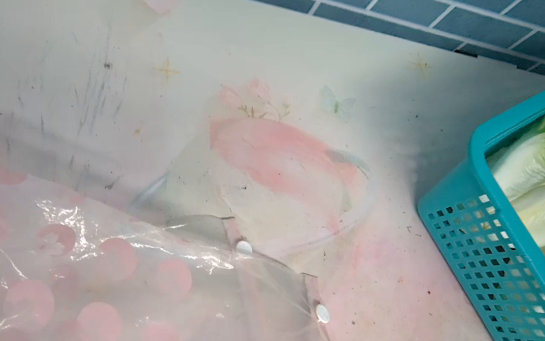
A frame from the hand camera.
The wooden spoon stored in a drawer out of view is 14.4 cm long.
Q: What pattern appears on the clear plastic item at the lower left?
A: Pink polka dots
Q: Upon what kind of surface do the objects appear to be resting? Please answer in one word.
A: Countertop
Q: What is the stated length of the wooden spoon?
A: The wooden spoon is stated to be 14.4 cm long.
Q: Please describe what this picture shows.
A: The picture shows a worn, pale surface with a faded pink and floral design, on which a clear plastic item with white snaps lies near a teal perforated basket holding pale green and white contents.
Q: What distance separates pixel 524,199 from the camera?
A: 383 millimetres
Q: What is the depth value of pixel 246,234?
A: 347 millimetres
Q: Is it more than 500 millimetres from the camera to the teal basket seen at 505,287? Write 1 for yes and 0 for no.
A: 0
